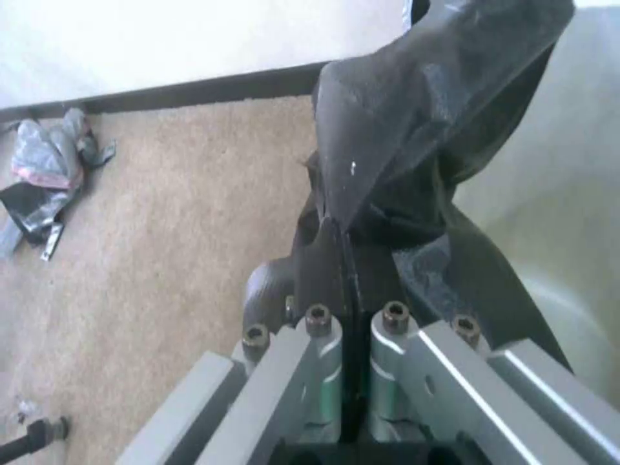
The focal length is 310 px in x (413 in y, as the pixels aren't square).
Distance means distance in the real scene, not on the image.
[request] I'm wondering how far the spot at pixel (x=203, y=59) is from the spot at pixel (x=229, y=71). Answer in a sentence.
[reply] The segment joining the spot at pixel (x=229, y=71) and the spot at pixel (x=203, y=59) has a length of 5.9 cm.
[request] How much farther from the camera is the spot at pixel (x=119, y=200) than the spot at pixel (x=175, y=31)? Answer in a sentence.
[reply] Along the optical axis, the spot at pixel (x=119, y=200) is offset behind the spot at pixel (x=175, y=31) by 13.6 cm.
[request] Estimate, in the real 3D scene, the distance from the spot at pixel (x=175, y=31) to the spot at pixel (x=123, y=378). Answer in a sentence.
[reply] The real-world distance between the spot at pixel (x=175, y=31) and the spot at pixel (x=123, y=378) is approximately 51.8 cm.
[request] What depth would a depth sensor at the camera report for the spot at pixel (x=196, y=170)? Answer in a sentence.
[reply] The z-distance from the camera to the spot at pixel (x=196, y=170) is 70.4 cm.
